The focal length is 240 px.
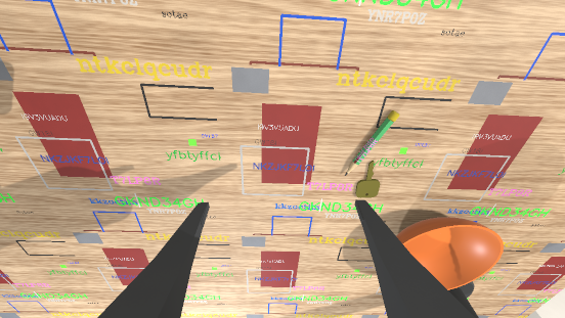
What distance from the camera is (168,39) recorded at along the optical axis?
0.197 meters

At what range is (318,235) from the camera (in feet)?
1.102

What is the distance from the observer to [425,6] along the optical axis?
0.186 m

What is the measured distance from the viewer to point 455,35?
0.648ft

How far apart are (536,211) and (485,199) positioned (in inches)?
3.22

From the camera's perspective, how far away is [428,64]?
210 millimetres

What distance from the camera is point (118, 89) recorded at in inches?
8.64

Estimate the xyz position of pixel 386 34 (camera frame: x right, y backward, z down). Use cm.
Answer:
(8.6, -19.7, -10.3)

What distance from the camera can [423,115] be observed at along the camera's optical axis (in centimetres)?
23.7

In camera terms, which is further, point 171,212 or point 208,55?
point 171,212

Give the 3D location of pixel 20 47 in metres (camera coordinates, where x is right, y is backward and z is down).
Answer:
(-0.216, -0.199, -0.092)

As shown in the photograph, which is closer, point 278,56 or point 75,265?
point 278,56

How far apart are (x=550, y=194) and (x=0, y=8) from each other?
1.924 ft

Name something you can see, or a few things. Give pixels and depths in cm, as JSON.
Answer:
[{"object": "bowl", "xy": [452, 248], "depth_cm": 34.3}, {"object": "pencil", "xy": [374, 139], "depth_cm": 24.2}, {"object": "key", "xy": [367, 184], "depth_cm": 28.2}]

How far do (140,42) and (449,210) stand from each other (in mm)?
390

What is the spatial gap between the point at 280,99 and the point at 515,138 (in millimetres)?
253

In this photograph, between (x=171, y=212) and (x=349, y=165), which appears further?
(x=171, y=212)

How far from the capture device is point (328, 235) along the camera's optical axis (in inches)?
13.23
